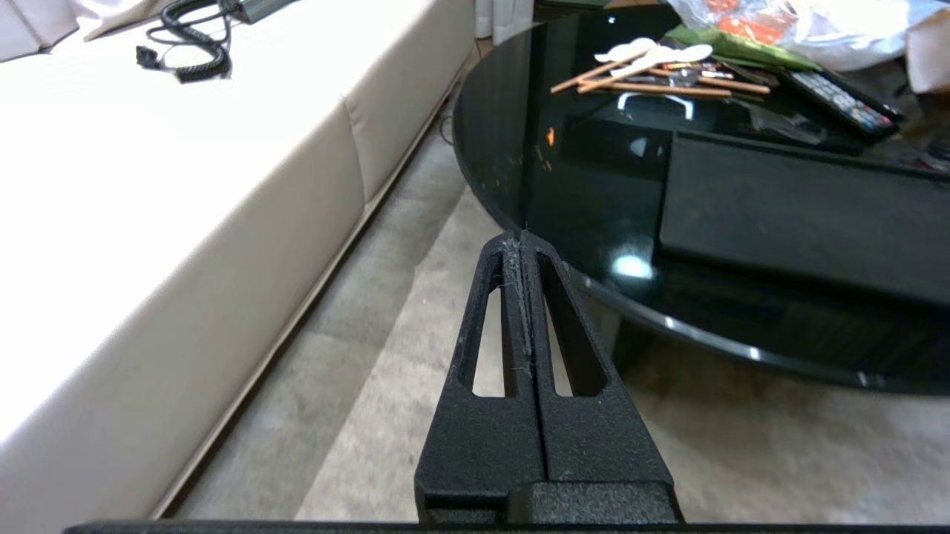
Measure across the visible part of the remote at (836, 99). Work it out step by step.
True span ≈ 17.5 cm
Endpoints: (795, 72), (889, 134)
Span in pixels = √((889 − 795)² + (134 − 72)²) = 113 px
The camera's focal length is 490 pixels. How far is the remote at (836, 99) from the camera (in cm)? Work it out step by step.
Depth = focal length × true span / span in pixels = 490 × 17.5 / 113 = 75.9 cm
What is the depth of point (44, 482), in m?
0.486
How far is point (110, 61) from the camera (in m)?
0.992
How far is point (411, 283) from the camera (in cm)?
113.9
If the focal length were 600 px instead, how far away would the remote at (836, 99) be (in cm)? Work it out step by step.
Depth = focal length × true span / span in pixels = 600 × 17.5 / 113 = 92.9 cm
